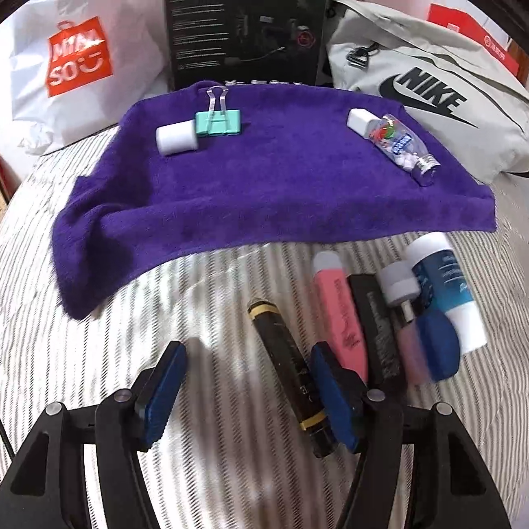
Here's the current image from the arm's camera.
1. If the camera's far clipping plane were pulled steadily inward, which of the white tape roll or the black gold-banded tube located at column 280, row 346 would get clipped first?
the white tape roll
2. Drawing a vertical line through the green binder clip, how many of the pink tube located at column 339, row 309 and the green binder clip lie strictly to its left in the picture: one or none?
none
3. For a person standing where the camera is and facing the same way, which hand, left or right, is farther from the white tape roll?
right
4. If the black gold-banded tube located at column 280, row 346 were moved to exactly where the white tape roll is, would it look smaller in the photo?
yes
5. Would shifting the pink tube located at column 339, row 309 to the right, in the camera's view, reduce its clearance from the white tape roll?
no
6. If this photo were flipped horizontally, which side of the blue-and-white bottle located at column 447, row 285 would the black gold-banded tube located at column 280, row 346 appear on, right or left?
right
